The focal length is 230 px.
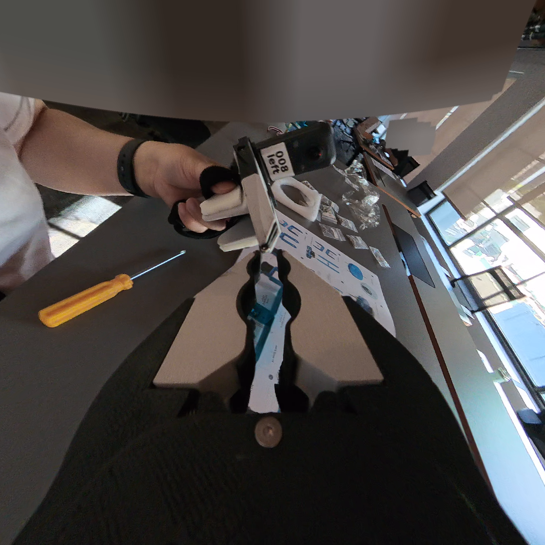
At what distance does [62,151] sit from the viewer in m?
0.273

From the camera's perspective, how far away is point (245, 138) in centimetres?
21.3

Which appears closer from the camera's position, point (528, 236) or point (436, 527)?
point (436, 527)

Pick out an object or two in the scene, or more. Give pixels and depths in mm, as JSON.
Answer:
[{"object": "grey table", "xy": [73, 383], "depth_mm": 173}, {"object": "sheet", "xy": [339, 271], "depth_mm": 437}, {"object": "orange screwdriver", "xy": [88, 297], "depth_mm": 198}]

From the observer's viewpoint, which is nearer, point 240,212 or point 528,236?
point 240,212

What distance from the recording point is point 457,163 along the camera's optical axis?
4.377 meters

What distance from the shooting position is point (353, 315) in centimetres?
8.6

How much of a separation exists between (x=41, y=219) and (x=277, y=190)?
0.379 meters

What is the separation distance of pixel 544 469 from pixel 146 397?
2.052 meters

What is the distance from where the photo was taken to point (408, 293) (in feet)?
1.754

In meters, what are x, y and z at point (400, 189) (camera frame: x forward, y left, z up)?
(3.254, -1.828, 1.186)

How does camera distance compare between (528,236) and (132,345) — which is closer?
(132,345)

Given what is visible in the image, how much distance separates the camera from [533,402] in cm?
241.0

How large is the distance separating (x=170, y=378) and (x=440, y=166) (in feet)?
20.435

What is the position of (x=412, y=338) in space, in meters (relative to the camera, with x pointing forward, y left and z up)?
(0.432, -0.265, -0.125)

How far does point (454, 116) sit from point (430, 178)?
1512mm

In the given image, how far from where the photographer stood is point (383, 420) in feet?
0.182

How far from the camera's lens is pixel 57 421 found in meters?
0.158
